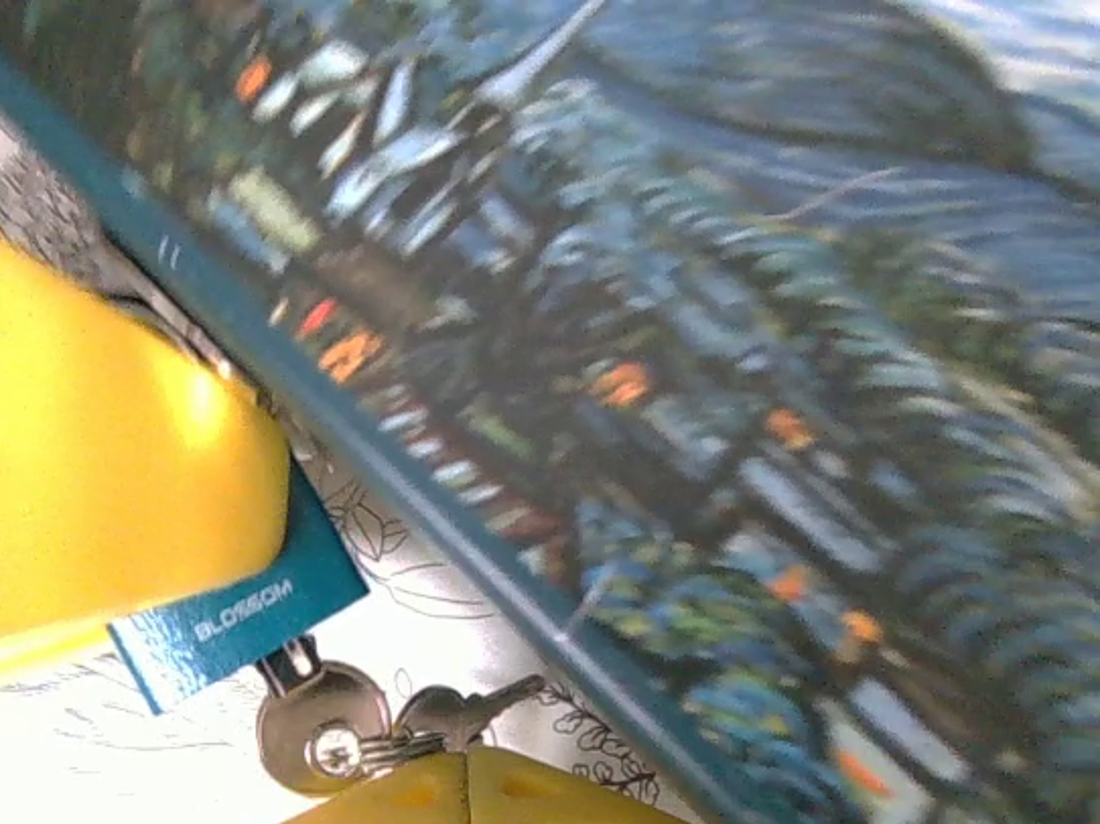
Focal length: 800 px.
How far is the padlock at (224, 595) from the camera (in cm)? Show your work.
Physical size: about 2.3 cm
Edges: (123, 658), (334, 528)
Apparent size = sqrt((334 - 123)^2 + (658 - 528)^2) = 248 px
Distance = focal length * physical size / apparent size = 800 * 2.3 / 248 = 7.4 cm
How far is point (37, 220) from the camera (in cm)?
15.0
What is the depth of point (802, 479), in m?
0.046
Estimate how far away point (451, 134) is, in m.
0.053
